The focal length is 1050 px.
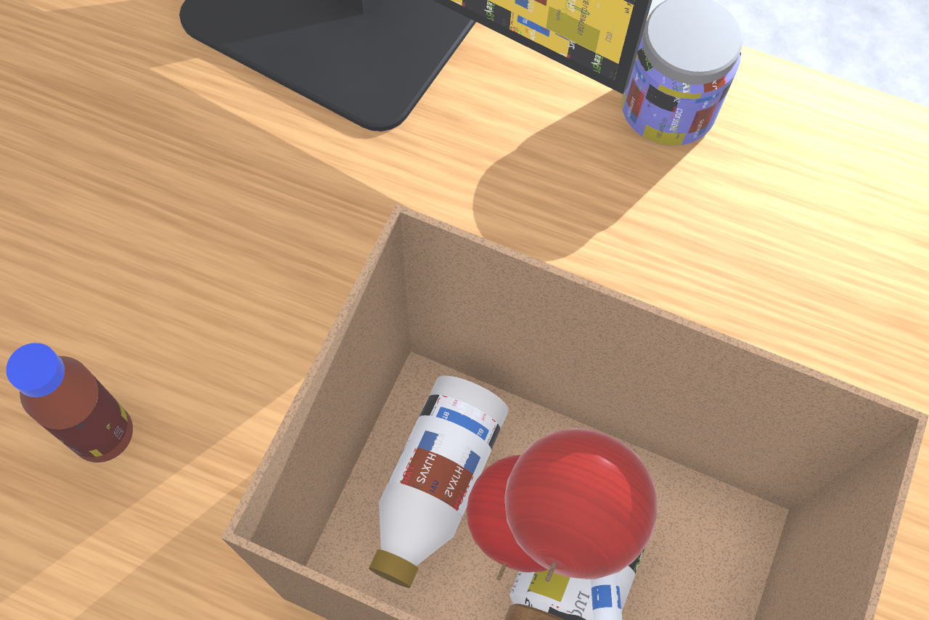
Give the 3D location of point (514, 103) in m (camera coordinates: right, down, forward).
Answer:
(0.042, -0.170, 0.865)

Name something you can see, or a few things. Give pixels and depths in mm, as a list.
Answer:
- jar (682, 70): 763 mm

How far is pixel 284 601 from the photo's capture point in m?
0.71

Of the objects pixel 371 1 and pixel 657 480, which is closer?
pixel 657 480

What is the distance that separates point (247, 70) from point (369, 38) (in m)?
0.10

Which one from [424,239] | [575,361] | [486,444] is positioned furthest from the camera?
[486,444]

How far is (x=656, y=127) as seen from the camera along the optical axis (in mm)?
828

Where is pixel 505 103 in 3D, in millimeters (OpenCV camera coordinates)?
(34, -170, 865)

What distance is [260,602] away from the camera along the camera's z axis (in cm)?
70.6

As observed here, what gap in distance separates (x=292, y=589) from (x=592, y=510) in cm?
18.8

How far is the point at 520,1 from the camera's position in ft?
2.44

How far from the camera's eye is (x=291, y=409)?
0.53 meters

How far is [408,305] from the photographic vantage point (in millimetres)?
694

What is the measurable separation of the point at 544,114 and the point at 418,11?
142 millimetres

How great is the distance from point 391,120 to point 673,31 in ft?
0.76

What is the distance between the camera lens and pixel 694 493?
73.8 centimetres

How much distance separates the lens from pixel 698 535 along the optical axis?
0.73 m

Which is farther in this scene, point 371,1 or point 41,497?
point 371,1
